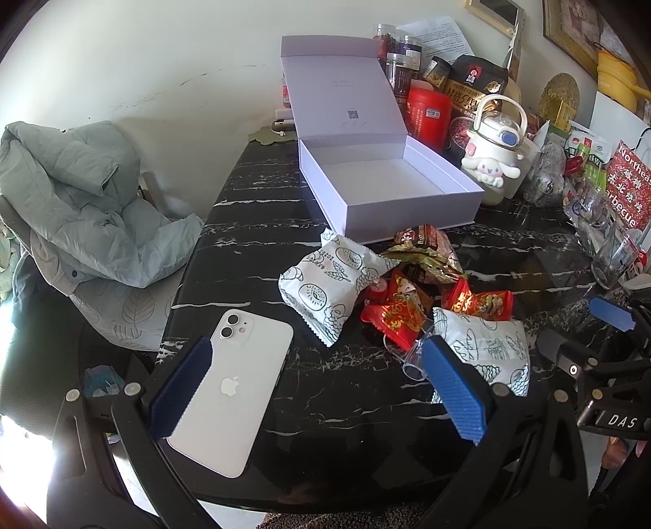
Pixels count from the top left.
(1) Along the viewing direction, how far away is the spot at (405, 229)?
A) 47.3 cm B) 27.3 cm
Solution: B
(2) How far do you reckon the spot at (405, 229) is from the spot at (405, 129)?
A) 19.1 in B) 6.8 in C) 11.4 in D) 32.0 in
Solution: C
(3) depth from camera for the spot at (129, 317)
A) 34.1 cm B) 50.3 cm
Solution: B
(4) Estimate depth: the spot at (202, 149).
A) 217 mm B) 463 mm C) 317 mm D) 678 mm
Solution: D
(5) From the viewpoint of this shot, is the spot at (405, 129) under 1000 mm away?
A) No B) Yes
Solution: B
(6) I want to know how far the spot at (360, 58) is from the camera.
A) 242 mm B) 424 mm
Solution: B
